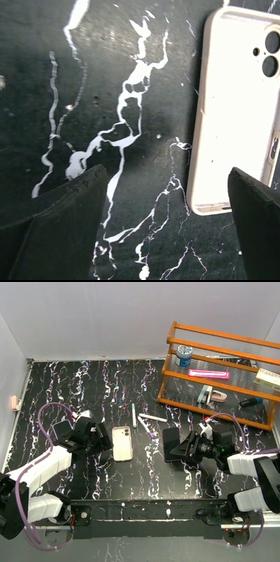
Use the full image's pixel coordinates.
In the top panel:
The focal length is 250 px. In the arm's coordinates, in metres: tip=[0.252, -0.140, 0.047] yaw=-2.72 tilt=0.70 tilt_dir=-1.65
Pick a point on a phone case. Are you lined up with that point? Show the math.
Phone case: at (237, 111)
Spot straight below the gripper: (149, 155)
Offset right in the picture ≈ 0.068 m
Offset up in the picture ≈ 0.029 m
Picture right, in the arm's axes = (cos(yaw), sin(yaw)) = (cos(-2.72), sin(-2.72)) = (-0.912, -0.409)
Picture up, in the arm's axes = (-sin(yaw), cos(yaw)) = (0.409, -0.912)
Move = offset right · picture right + offset up · picture up = 0.068 · (-0.912, -0.409) + 0.029 · (0.409, -0.912) = (-0.050, -0.054) m
Goal = tip + move = (0.252, -0.140) + (-0.050, -0.054) = (0.202, -0.194) m
Distance to move = √((-0.050)² + (-0.054)²) = 0.074 m
Lined up (within 0.02 m)? 0.074 ≥ 0.02, so no
